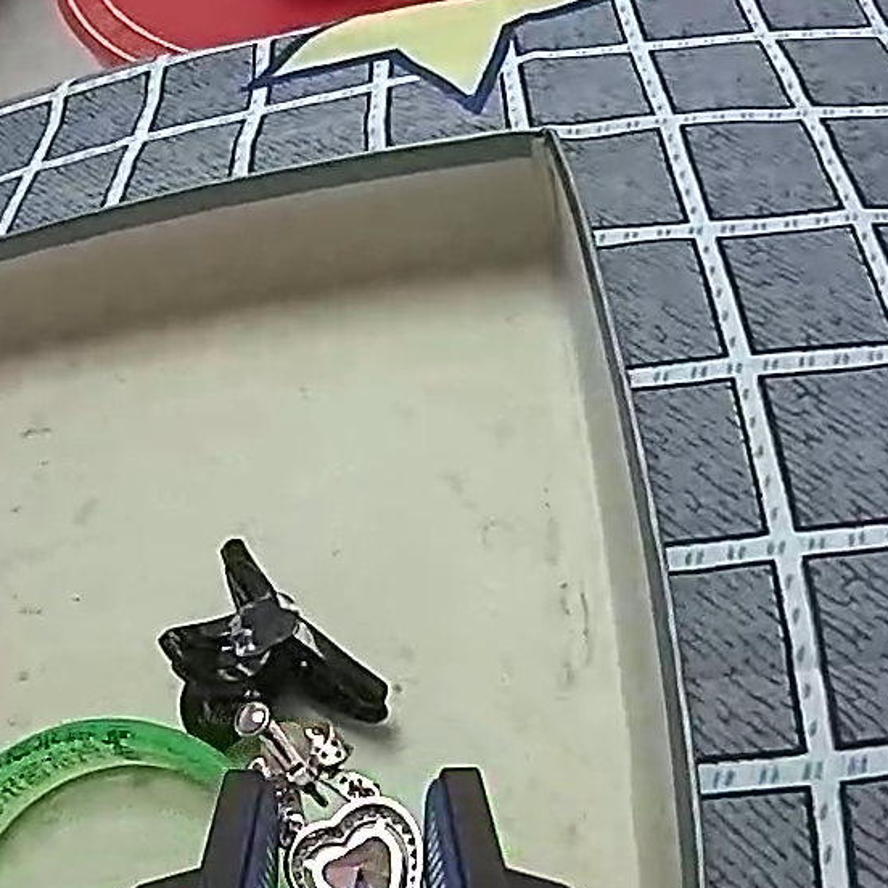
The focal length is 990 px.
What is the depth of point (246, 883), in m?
0.097
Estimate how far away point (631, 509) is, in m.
0.148
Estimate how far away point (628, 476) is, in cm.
14.9
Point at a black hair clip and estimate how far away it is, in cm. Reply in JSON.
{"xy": [240, 658], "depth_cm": 15.8}
